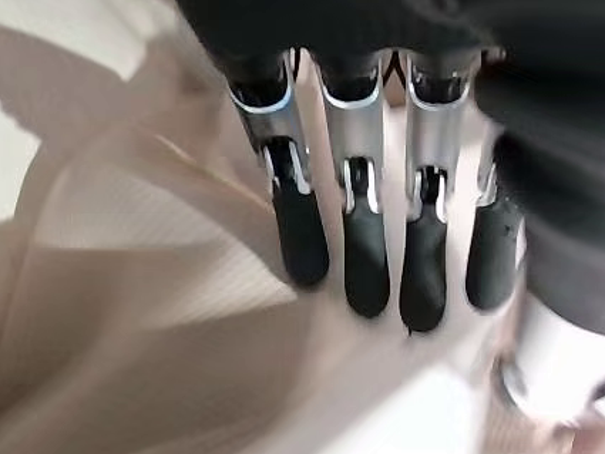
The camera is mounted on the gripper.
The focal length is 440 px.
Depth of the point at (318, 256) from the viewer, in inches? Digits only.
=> 5.3
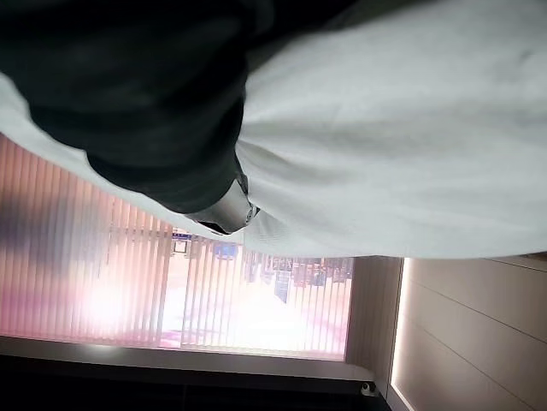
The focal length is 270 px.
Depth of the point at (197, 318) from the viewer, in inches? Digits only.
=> 54.8
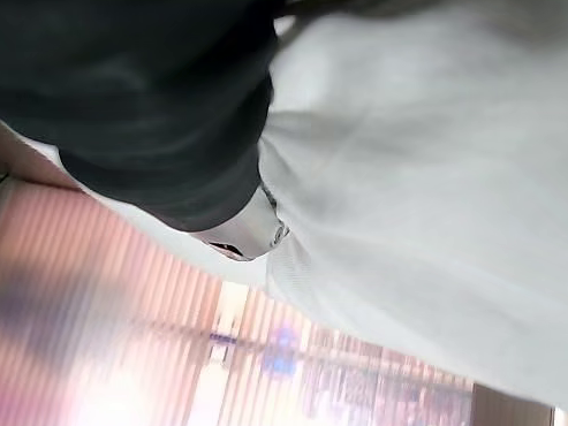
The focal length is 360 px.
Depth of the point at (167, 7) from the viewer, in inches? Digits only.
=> 4.6
